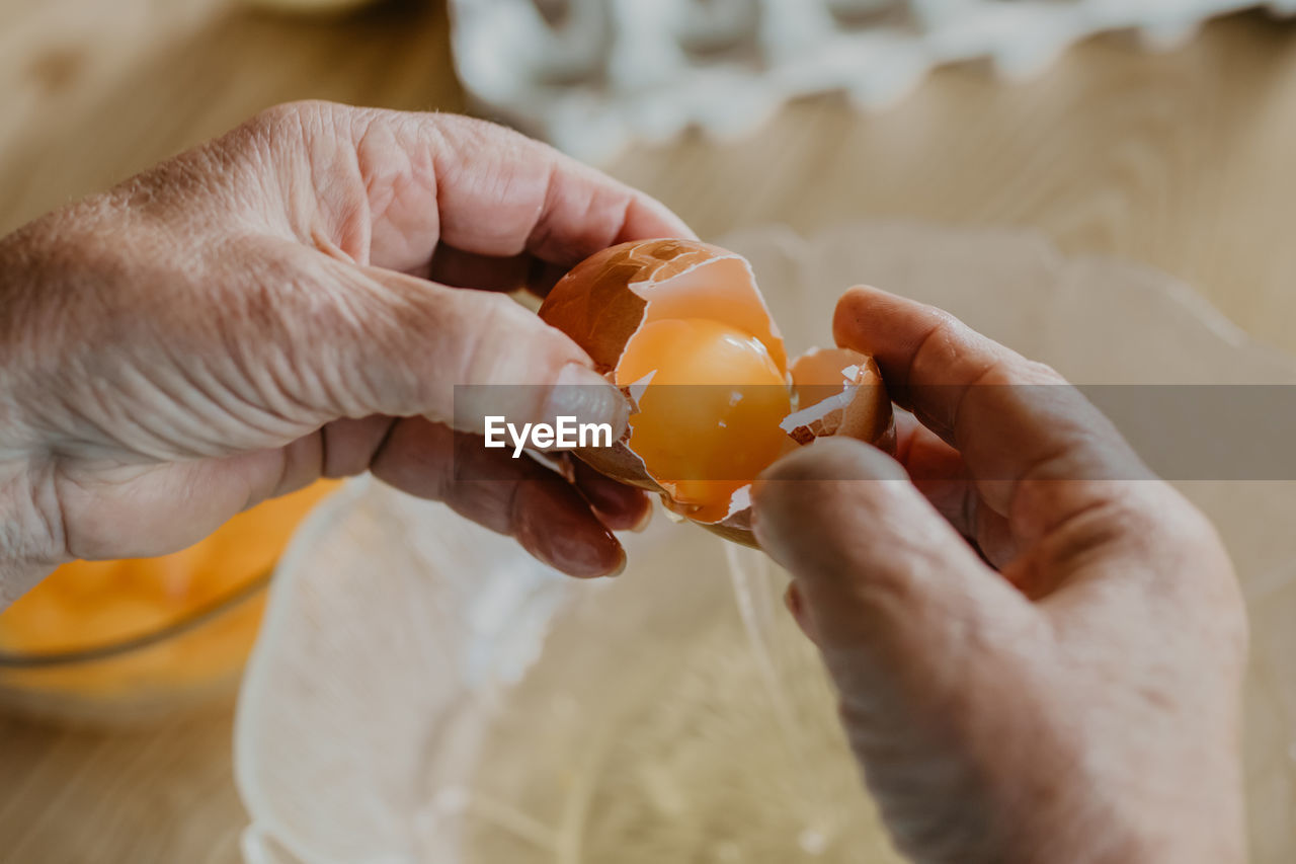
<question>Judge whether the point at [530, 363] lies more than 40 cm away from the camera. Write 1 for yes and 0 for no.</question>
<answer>0</answer>
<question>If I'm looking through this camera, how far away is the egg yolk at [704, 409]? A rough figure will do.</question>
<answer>26 cm from the camera.</answer>
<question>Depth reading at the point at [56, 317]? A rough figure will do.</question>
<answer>About 24 cm from the camera.</answer>
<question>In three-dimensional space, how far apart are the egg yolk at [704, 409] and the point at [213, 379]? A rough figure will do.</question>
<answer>approx 8 cm</answer>
